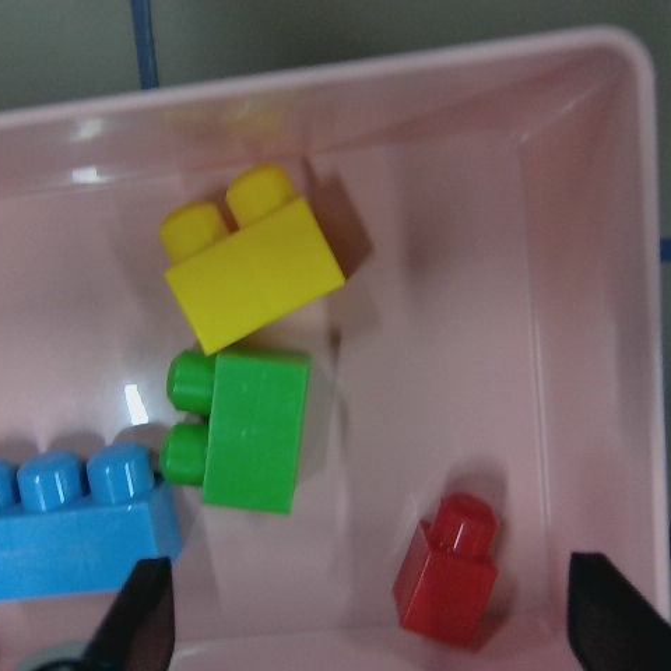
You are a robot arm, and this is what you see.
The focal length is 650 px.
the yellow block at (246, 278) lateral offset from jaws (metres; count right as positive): -0.041
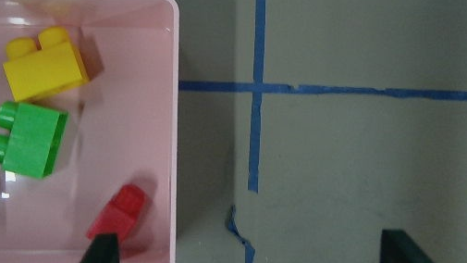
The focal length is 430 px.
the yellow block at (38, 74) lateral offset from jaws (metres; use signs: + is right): -0.171
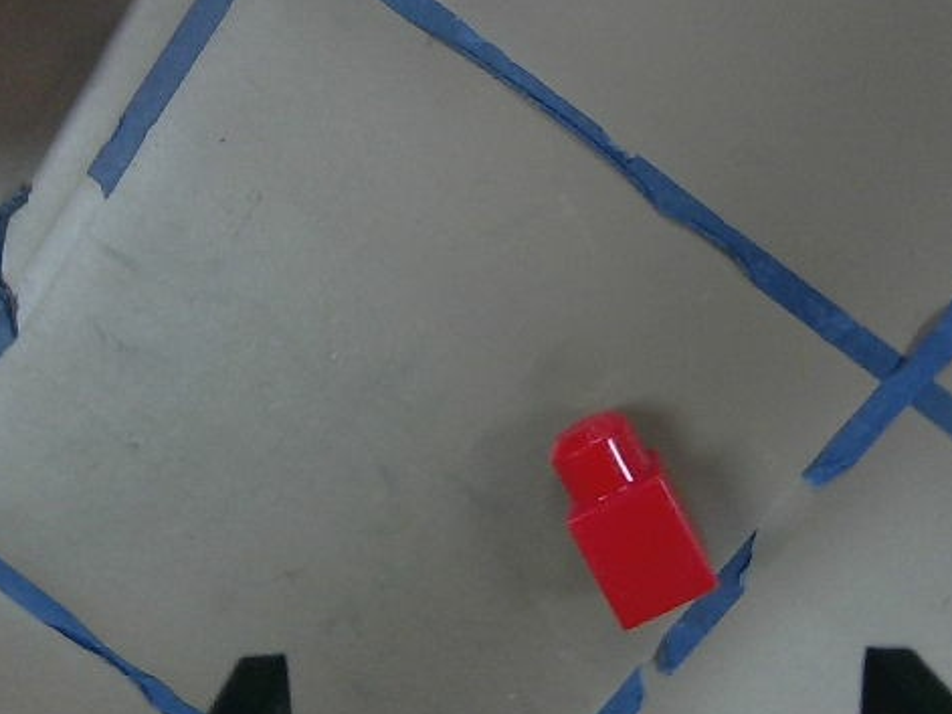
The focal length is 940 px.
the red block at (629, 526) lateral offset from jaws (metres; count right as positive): 0.023
